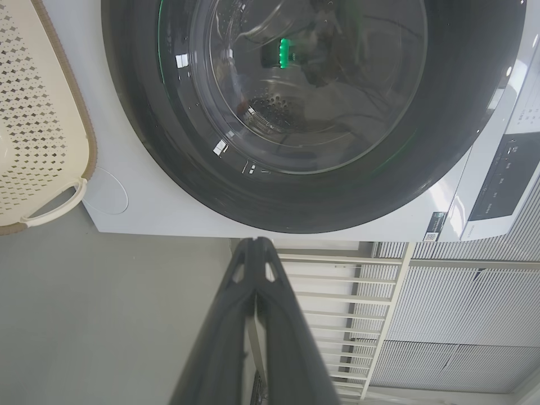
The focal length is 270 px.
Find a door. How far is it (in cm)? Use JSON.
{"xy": [156, 152], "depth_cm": 38.0}
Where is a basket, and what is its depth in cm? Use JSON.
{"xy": [21, 123], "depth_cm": 39.0}
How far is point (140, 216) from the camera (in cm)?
51.3
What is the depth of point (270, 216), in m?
0.42
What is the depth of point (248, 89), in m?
0.40
